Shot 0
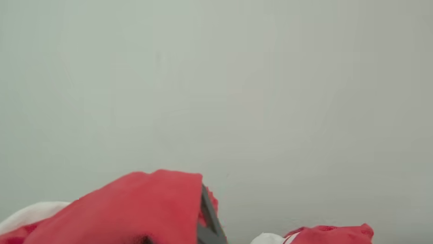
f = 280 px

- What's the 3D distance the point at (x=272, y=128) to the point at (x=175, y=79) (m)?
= 0.234
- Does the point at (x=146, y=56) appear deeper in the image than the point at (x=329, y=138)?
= No
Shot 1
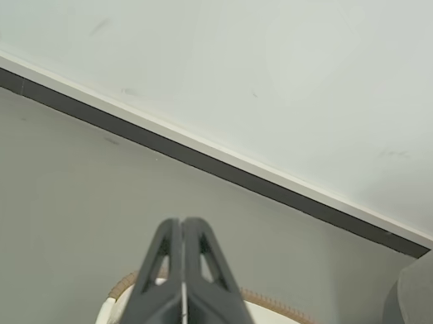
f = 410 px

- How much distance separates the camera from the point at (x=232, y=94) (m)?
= 0.733
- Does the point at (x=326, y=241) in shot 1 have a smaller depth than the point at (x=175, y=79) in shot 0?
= No
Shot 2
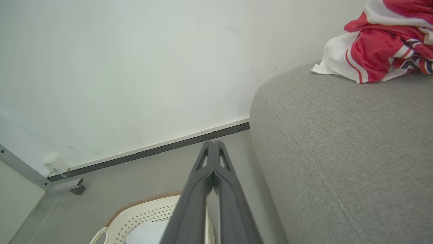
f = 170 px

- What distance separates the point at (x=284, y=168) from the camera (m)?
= 0.268
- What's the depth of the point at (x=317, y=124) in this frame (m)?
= 0.249
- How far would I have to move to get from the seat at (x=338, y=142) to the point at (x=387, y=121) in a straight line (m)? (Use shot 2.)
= 0.063
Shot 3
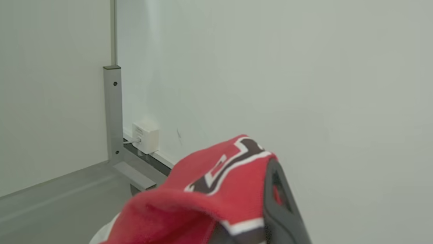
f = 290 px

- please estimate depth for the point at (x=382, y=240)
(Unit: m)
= 0.564
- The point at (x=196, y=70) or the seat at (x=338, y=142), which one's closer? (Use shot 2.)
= seat at (x=338, y=142)
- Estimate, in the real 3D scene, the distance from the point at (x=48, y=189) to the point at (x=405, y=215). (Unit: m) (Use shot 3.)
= 0.917
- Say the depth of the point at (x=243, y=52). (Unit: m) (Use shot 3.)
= 0.717
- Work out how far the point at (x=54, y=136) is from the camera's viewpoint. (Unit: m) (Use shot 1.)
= 0.711
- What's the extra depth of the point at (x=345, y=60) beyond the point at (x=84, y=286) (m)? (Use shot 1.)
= 0.147
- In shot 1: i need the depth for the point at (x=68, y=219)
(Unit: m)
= 0.602
